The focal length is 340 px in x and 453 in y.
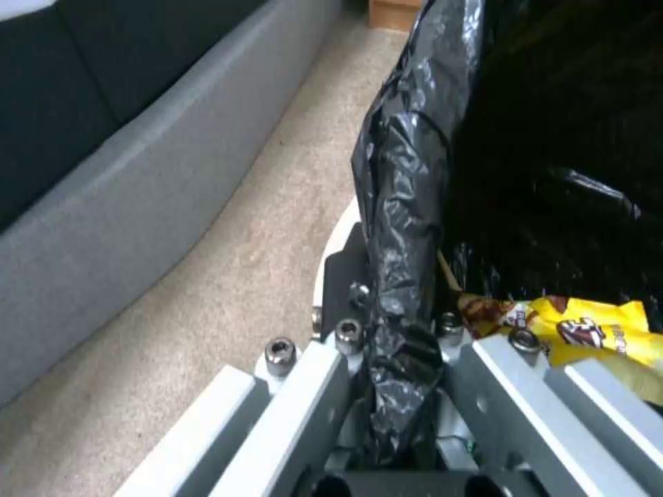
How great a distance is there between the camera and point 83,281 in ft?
1.462

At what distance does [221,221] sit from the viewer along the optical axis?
59.6cm

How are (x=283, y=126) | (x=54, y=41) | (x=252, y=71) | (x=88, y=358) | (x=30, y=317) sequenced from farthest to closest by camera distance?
1. (x=283, y=126)
2. (x=252, y=71)
3. (x=88, y=358)
4. (x=30, y=317)
5. (x=54, y=41)

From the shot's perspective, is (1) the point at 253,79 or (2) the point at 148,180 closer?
(2) the point at 148,180

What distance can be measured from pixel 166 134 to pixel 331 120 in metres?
0.340

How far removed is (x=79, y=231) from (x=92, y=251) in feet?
0.093

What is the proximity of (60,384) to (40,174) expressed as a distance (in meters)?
0.226

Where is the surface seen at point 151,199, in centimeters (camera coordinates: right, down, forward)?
(-25.3, -5.7, 47.4)

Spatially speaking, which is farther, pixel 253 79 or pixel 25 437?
pixel 253 79

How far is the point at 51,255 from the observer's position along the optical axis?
0.403m

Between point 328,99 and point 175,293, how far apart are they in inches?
17.43

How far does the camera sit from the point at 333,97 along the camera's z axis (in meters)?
0.741

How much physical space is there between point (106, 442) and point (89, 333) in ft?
0.471

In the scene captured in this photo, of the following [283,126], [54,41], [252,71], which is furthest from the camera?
[283,126]

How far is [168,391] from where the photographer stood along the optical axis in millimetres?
435

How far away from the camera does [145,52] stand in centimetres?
44.5

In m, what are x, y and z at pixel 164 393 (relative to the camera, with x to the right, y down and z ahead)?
(-0.214, 0.138, 0.433)

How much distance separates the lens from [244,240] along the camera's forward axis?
0.566 meters

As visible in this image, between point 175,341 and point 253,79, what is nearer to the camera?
point 175,341

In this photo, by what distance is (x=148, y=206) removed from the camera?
0.472 m

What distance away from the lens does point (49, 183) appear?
1.280 feet

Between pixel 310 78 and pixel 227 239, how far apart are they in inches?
15.56

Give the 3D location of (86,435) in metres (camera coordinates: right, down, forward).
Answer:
(-0.306, 0.173, 0.417)
